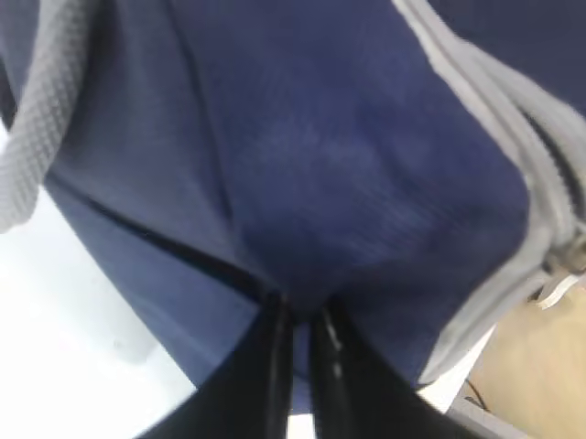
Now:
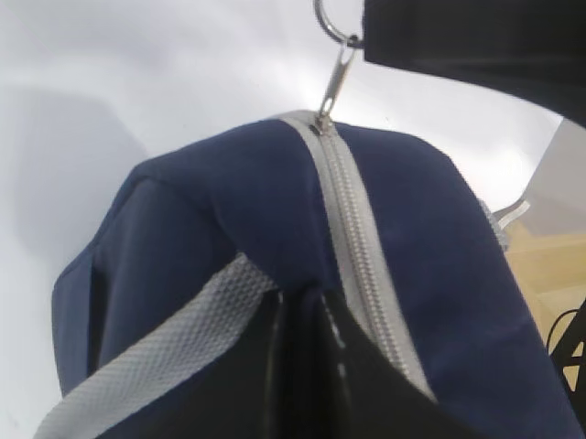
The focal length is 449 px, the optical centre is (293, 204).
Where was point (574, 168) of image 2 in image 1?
out of view
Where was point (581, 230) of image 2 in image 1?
out of view
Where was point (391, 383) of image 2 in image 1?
on the gripper
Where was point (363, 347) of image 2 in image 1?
on the gripper
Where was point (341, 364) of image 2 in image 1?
on the gripper
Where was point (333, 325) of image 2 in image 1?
on the gripper
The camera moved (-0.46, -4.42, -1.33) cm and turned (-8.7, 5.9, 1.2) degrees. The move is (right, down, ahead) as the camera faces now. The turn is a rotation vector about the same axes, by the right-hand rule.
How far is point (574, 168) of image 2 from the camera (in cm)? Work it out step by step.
Same point in image 1: out of view, so can't triangulate
Estimated depth ≈ 103.8 cm
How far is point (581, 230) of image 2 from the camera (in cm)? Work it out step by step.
Same point in image 1: out of view, so can't triangulate
Estimated depth ≈ 120.5 cm
